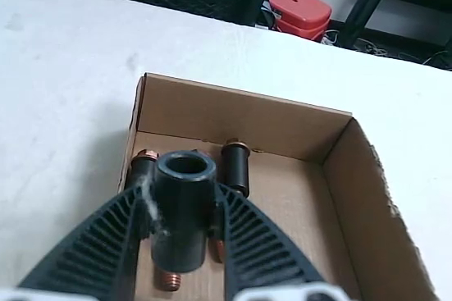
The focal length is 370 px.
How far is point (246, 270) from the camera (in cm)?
9.0
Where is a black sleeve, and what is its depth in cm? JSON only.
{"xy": [184, 180], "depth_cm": 11.6}
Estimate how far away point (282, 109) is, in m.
0.269
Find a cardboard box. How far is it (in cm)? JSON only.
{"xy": [255, 119], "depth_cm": 27.5}
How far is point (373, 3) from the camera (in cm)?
212.7
